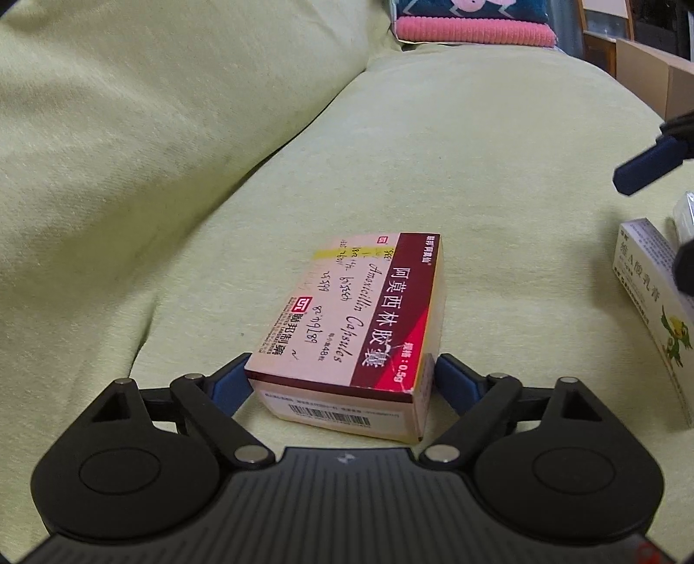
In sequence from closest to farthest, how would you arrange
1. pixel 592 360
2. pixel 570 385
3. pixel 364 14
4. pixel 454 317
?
pixel 570 385 < pixel 592 360 < pixel 454 317 < pixel 364 14

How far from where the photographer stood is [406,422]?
113mm

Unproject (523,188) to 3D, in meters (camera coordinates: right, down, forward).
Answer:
(0.138, -0.073, 0.225)

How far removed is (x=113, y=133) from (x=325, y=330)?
256 millimetres

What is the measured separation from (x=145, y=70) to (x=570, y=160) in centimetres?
40.3

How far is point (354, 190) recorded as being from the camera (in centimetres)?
29.4

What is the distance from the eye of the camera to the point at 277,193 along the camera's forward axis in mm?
336

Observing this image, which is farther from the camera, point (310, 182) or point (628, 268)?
point (310, 182)

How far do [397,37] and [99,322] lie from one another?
104.7 cm

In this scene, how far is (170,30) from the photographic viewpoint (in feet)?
0.734

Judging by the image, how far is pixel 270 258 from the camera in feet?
0.882

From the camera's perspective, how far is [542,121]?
26.7cm

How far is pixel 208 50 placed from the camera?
272 millimetres

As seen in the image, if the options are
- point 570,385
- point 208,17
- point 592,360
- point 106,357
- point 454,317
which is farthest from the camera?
point 208,17

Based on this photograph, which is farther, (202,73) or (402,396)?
(202,73)

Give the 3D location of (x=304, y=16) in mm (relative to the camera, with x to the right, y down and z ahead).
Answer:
(-72, -421, 388)

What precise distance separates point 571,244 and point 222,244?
12.08 inches

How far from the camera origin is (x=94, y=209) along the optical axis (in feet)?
0.654

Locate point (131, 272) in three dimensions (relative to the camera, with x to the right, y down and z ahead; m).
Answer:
(-0.202, -0.008, 0.254)

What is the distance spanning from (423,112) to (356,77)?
321 millimetres

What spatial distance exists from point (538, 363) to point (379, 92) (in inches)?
17.79

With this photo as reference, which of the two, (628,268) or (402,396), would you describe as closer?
(402,396)

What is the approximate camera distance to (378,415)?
115 mm
